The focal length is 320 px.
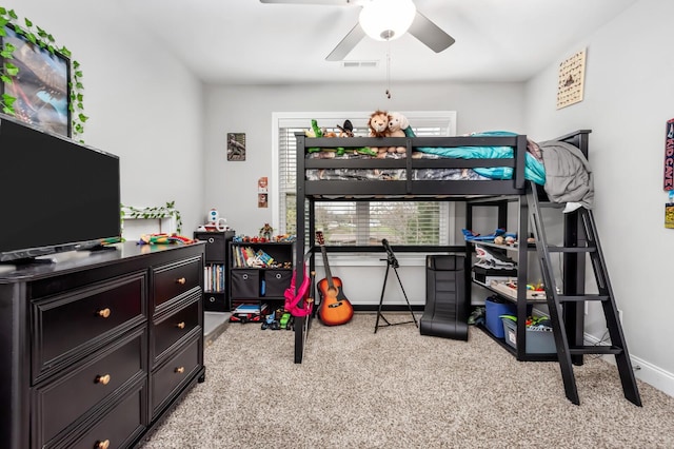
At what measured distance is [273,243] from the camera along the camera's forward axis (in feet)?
10.2

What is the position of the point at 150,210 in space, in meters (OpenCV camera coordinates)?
(-1.45, -0.11, 2.44)

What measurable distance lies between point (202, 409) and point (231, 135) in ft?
8.79

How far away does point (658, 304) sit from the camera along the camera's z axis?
1937 millimetres

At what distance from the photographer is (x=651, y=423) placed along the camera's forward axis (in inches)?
63.1

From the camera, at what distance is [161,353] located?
60.2 inches

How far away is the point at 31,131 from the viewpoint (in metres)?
1.12

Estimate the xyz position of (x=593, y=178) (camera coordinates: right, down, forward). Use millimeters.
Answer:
(1862, -333, 2293)

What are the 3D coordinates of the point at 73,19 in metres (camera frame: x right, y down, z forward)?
(-1.50, -1.16, 1.79)

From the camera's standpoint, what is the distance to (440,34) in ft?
6.53

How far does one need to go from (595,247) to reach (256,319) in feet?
9.14

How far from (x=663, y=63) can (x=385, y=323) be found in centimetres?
272

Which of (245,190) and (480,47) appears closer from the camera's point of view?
(480,47)

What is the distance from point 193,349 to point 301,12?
7.65 ft

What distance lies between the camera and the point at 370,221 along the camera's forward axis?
3.51 metres

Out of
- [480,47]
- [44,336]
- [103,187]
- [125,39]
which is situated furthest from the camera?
[480,47]

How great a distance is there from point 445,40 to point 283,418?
2435 millimetres

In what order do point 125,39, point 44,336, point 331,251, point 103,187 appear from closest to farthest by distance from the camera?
point 44,336 < point 103,187 < point 125,39 < point 331,251

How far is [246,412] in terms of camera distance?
1.67 m

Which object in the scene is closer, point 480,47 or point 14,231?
point 14,231

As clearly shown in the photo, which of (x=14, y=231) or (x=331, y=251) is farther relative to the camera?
(x=331, y=251)

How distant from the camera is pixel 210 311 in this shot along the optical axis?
125 inches

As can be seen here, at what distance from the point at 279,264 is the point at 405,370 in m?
1.60
